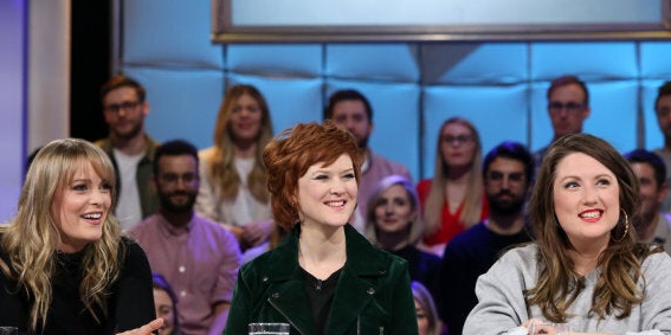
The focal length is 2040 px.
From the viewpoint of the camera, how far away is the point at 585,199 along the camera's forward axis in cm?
545

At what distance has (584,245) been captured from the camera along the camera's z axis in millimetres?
5560

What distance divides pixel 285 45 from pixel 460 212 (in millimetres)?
1455

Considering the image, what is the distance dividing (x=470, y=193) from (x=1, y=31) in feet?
8.45

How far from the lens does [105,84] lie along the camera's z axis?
10631 millimetres

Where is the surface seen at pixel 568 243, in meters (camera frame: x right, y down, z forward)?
(0.65, 0.21, 5.67)

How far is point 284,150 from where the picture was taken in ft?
18.2

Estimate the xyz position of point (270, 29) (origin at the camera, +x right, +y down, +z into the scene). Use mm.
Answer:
(-323, -686, 10090)

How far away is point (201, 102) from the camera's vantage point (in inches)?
429

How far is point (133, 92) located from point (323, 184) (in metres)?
5.21

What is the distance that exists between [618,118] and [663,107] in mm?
431

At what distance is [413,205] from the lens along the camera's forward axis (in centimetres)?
1017

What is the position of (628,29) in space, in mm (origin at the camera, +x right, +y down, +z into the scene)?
(1433, -676, 9947)

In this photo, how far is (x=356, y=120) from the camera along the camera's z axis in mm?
10597

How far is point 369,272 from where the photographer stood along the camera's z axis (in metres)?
5.56

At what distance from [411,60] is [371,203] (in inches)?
51.5

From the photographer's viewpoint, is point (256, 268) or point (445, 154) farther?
point (445, 154)

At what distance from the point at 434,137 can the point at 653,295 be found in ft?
18.8

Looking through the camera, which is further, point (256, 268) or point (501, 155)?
point (501, 155)

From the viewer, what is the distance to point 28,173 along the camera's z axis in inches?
238
